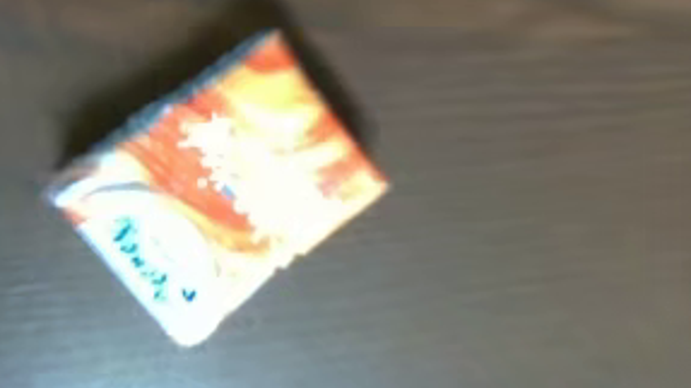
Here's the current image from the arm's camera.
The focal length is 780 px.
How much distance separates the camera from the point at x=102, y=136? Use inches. 9.3 inches from the camera.
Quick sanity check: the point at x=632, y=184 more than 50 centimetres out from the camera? No
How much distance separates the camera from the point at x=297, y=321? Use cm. About 25.2 centimetres.
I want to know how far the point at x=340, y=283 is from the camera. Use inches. Estimated at 10.0 inches.
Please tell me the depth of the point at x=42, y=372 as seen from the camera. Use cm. 23.8 centimetres.
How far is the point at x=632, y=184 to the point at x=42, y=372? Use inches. Looks like 8.0 inches.
